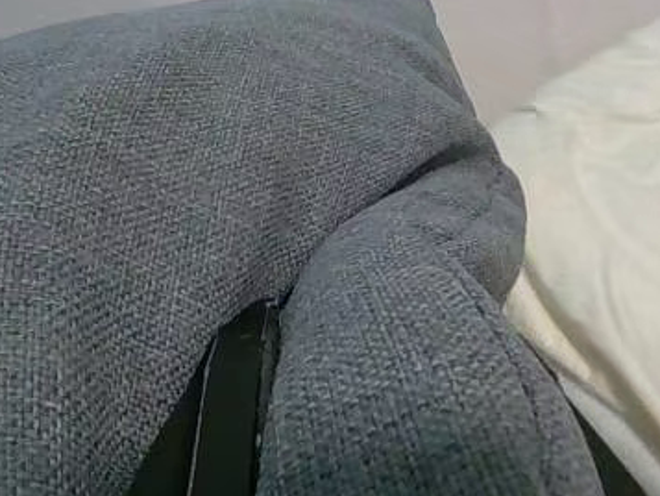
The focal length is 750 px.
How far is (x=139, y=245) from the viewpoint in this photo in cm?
9.6

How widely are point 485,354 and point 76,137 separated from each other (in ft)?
0.21

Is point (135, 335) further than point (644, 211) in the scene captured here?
No

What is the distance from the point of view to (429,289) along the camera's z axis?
8.1 cm

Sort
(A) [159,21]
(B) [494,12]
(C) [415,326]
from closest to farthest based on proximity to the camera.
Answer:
(C) [415,326], (A) [159,21], (B) [494,12]

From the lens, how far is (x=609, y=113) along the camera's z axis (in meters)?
0.44

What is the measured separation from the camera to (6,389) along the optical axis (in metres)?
0.07

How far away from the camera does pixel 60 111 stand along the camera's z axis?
0.345ft

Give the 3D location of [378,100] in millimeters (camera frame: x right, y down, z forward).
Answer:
(9, -29, 147)

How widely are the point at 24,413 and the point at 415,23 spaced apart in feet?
0.52

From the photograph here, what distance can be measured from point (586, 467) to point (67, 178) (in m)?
0.07

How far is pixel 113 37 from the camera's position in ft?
0.43

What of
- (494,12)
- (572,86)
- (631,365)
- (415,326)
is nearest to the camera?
(415,326)

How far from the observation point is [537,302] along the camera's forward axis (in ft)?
1.20

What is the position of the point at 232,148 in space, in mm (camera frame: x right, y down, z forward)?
(-15, -16, 116)

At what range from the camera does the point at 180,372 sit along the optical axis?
3.57 inches

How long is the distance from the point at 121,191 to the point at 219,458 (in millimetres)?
42

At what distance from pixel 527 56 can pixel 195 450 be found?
55.1 centimetres

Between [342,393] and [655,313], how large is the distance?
0.31 m

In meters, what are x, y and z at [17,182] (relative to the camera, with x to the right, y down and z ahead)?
(-0.040, -0.008, 0.093)

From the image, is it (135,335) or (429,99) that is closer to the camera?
(135,335)

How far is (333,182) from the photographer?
0.419 ft

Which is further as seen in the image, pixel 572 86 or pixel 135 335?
pixel 572 86
